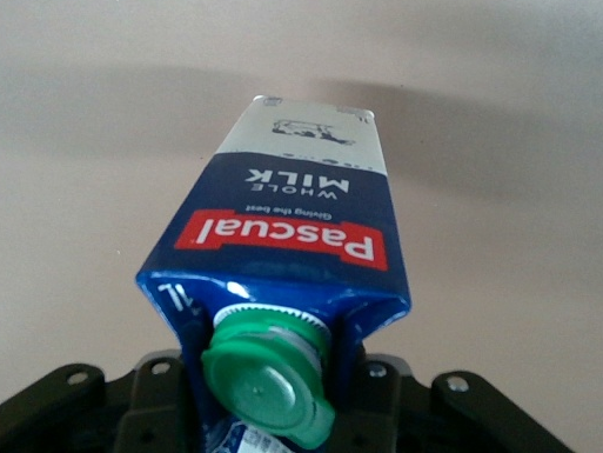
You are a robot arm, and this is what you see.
Does the green cap at (266,382) come in narrower than 0.015 meters?
A: No B: Yes
A
Toward the green cap at (266,382), does the carton at (294,224) need to move up or down in the image?
A: down B: up
A
